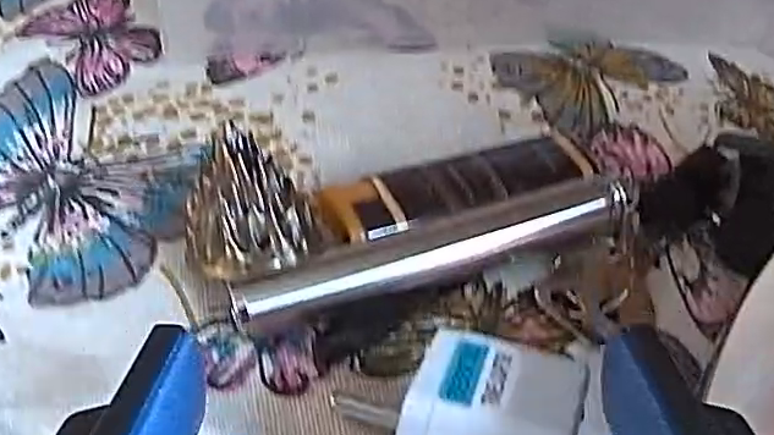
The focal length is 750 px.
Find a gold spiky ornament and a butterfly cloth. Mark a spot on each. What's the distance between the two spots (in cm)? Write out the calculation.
Gold spiky ornament: pixel (246, 213), depth ≈ 16.1 cm
Butterfly cloth: pixel (14, 139), depth ≈ 19.2 cm
Gap in the image plane ≈ 7.8 cm
Depth gap = 19.2 − 16.1 = 3.1 cm
Distance = √(gap in the image plane² + depth gap²) = √(7.8² + 3.1²) = 8.4 cm
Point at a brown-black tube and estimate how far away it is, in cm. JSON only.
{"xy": [466, 182], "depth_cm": 19.5}
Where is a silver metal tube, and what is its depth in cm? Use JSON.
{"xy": [442, 255], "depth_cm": 16.9}
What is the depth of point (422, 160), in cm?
21.1
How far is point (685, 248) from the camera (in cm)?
20.1
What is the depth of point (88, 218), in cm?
17.8
